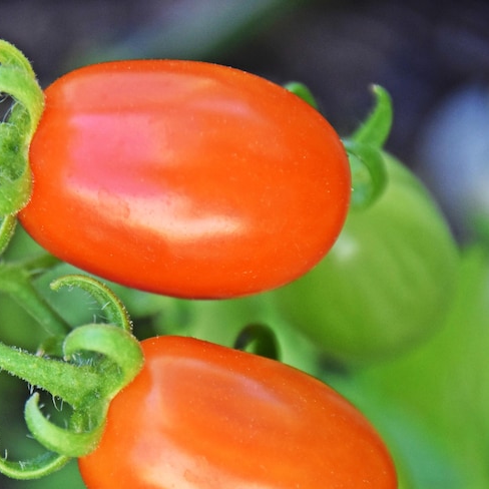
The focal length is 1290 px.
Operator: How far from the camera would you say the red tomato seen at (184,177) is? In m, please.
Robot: 0.130 meters
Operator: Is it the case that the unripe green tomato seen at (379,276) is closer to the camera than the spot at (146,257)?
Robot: no
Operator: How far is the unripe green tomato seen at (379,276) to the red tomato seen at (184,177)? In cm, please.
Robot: 6.0 centimeters
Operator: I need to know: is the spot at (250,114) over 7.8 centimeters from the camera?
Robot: yes
